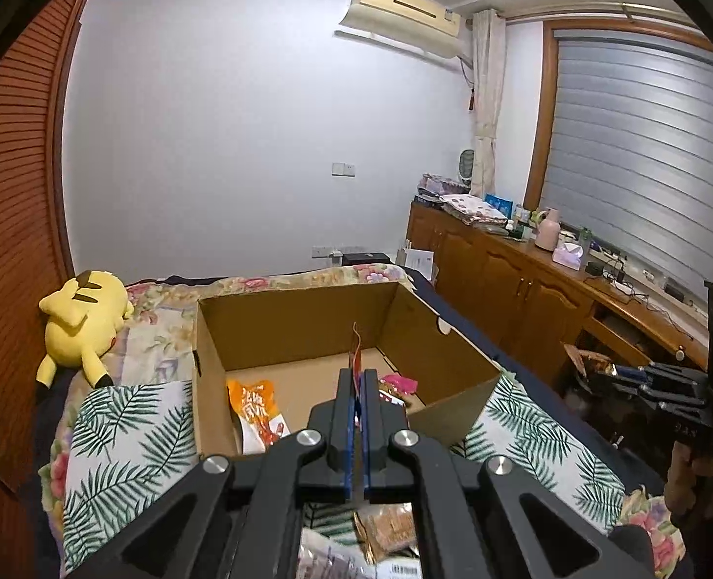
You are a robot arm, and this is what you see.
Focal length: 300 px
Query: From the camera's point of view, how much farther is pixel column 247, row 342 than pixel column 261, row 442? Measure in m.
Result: 0.11 m
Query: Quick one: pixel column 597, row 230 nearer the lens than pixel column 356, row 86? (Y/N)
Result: Y
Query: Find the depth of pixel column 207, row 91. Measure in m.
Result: 1.35 m
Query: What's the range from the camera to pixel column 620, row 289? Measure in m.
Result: 1.10 m
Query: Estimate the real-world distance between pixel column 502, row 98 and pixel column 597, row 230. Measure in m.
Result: 1.17 m
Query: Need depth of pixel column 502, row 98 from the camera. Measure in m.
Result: 1.70 m
